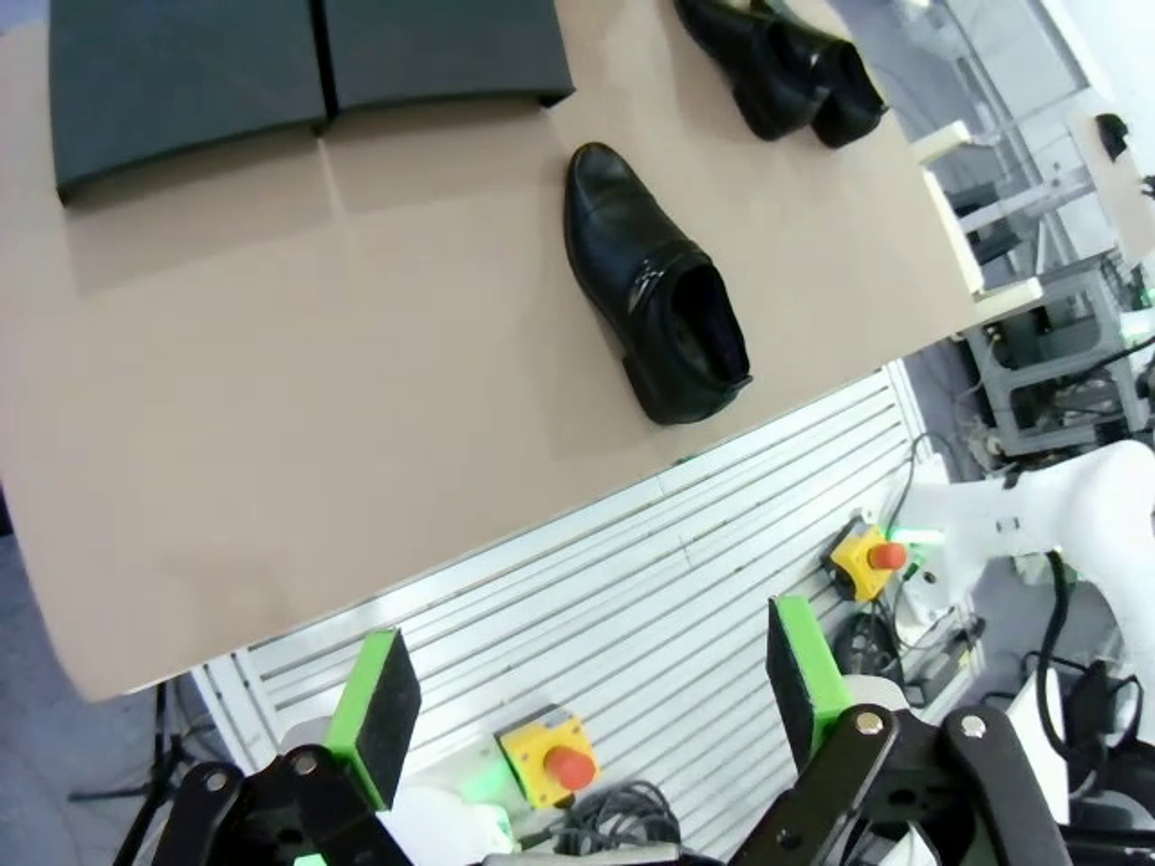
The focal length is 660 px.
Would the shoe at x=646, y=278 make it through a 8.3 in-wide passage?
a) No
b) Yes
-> b) Yes
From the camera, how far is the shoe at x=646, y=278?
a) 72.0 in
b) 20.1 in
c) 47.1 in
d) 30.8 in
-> b) 20.1 in
